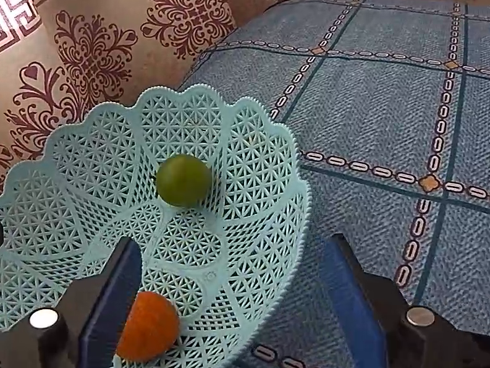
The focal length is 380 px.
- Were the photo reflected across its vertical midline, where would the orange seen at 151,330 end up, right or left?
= right
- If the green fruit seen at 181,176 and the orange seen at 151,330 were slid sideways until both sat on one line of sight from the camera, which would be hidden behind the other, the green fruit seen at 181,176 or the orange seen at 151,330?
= the green fruit
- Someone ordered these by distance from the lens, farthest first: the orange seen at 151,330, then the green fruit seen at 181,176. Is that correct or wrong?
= wrong
